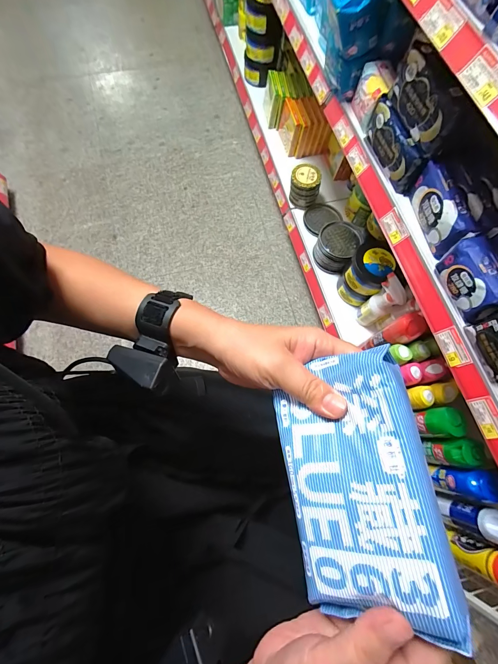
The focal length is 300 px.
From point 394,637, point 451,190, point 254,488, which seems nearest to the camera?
point 394,637

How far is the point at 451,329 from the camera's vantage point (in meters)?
0.568

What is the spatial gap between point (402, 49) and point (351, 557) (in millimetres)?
891

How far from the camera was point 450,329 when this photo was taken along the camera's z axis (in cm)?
56.9

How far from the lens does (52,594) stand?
165mm

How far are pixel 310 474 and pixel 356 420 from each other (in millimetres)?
50

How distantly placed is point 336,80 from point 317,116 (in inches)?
17.19

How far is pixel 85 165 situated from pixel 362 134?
1.129 meters

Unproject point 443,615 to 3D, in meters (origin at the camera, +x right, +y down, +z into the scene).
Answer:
(0.103, 0.150, 0.159)

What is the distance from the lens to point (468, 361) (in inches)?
21.55

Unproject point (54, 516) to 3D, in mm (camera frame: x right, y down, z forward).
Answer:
(-104, 99, 162)

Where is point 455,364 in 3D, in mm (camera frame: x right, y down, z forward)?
(385, 60, 562)

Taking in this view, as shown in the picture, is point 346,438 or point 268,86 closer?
point 346,438

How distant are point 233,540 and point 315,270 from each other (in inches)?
33.40

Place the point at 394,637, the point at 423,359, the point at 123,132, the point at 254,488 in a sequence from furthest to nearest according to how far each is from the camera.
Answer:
the point at 123,132
the point at 423,359
the point at 254,488
the point at 394,637

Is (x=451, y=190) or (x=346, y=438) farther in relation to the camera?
(x=451, y=190)

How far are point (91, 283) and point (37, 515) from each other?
0.193 metres

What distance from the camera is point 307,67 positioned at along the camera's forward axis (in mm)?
831

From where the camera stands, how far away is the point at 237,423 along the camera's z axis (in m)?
0.459

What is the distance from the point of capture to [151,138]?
4.470 feet

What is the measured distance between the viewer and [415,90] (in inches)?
21.57

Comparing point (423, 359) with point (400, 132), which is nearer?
point (400, 132)

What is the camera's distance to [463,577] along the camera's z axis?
2.427 feet
